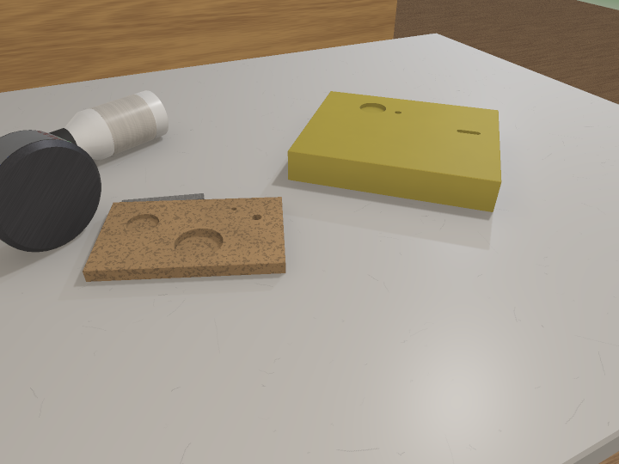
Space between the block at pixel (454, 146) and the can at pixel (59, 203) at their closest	159mm
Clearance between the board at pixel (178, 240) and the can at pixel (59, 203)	9mm
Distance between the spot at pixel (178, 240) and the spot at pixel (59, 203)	88mm
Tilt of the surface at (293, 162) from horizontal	90 deg
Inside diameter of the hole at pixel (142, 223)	25mm
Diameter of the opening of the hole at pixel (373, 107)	28mm
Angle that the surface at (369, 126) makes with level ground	0 deg
